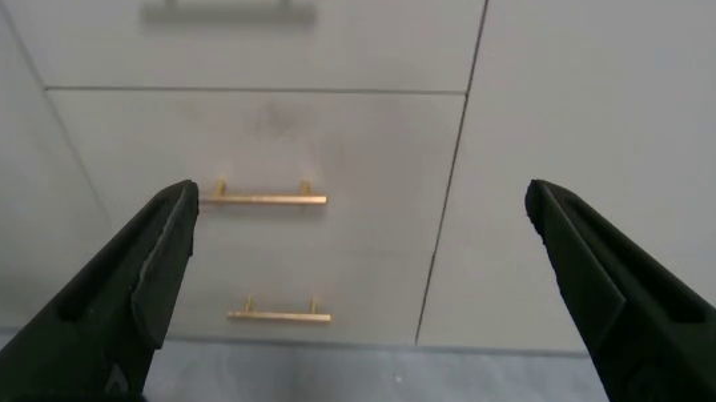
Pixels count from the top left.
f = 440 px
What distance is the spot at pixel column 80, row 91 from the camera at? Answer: About 40.3 centimetres.
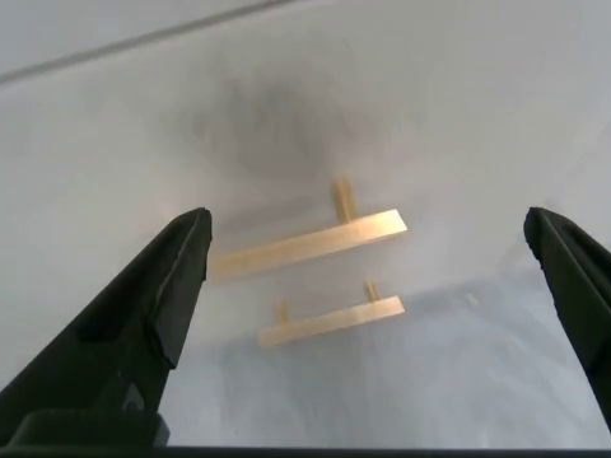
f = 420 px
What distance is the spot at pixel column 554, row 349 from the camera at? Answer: About 57.5 centimetres.
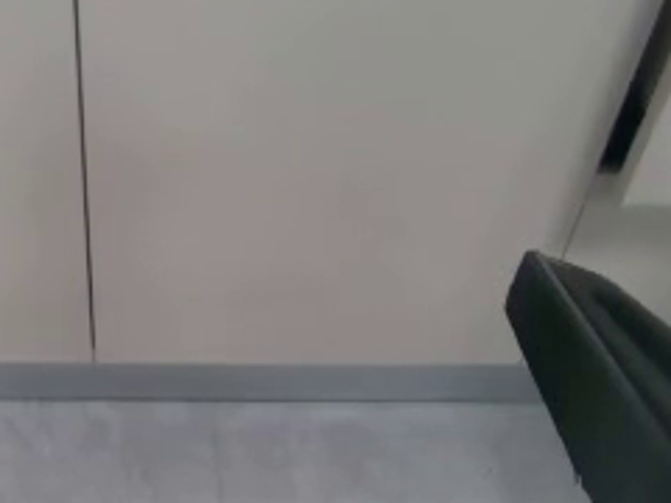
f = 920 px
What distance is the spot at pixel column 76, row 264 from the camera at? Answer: About 78.9 centimetres.
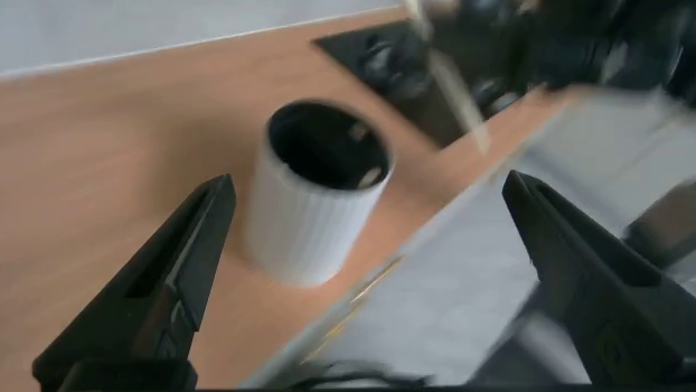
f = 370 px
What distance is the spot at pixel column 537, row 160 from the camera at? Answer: About 206.1 centimetres.
